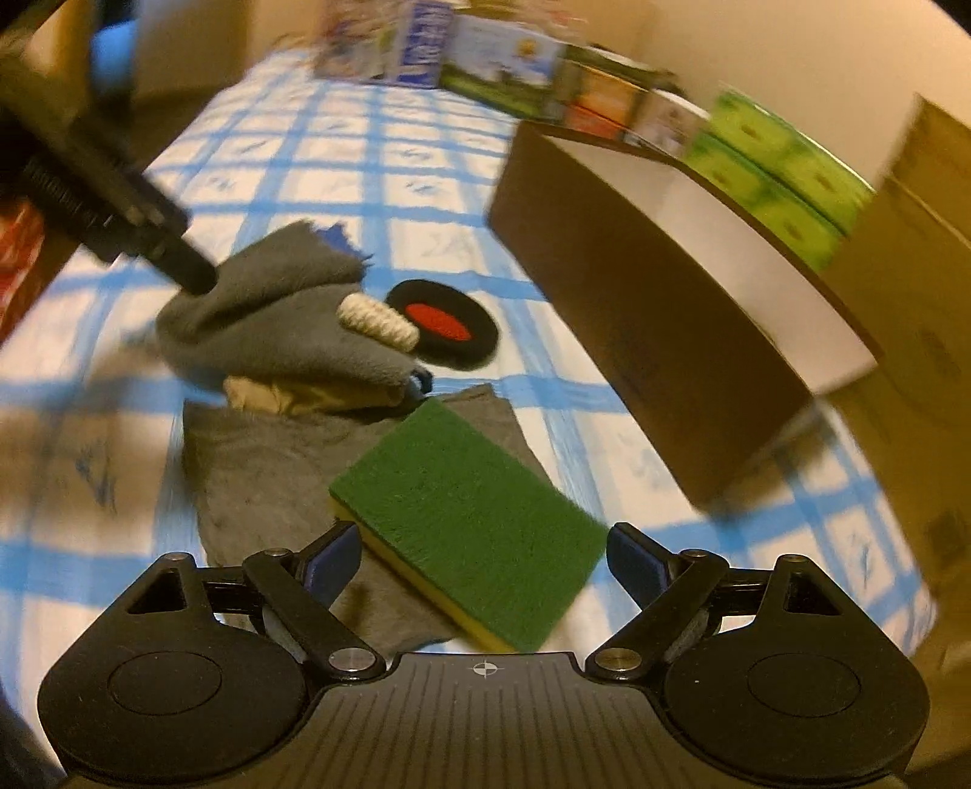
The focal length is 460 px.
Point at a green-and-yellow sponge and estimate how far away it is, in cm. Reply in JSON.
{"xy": [467, 516], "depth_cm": 18.7}
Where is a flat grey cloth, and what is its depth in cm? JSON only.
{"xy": [261, 479], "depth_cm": 20.7}
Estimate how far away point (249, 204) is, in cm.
36.4
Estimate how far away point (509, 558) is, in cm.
18.0
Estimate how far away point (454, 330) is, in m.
0.31
